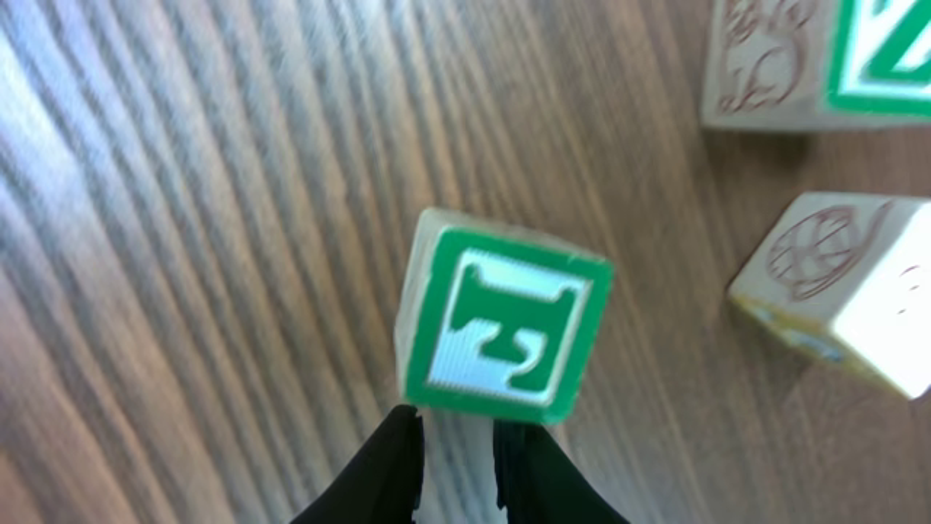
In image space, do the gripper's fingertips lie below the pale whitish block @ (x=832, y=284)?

yes

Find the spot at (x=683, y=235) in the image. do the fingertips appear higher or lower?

lower

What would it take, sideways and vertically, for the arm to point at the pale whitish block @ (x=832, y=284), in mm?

73 millimeters right; 28 millimeters up

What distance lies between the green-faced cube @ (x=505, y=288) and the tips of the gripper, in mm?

42 millimeters

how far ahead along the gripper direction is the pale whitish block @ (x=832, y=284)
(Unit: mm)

10 millimeters

